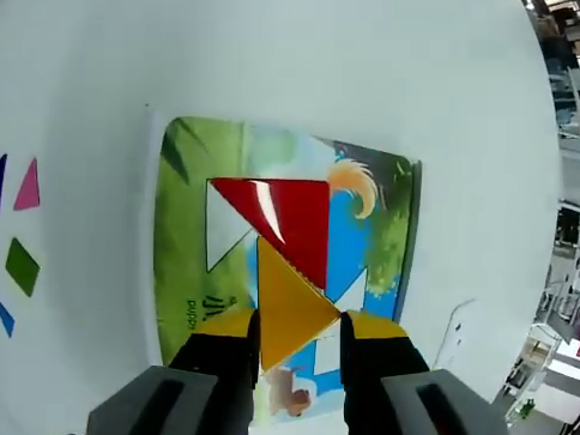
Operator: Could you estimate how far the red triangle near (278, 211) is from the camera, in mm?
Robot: Looks like 126 millimeters.
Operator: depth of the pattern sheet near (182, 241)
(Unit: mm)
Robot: Estimated at 112 millimeters.
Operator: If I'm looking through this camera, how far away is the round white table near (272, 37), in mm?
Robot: Roughly 130 millimeters.
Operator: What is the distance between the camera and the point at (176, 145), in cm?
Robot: About 10.6 centimeters.
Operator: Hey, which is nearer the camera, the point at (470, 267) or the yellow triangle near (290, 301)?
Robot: The yellow triangle near (290, 301), it seems.
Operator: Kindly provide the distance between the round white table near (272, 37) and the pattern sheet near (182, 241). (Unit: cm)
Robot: 13.2 centimeters
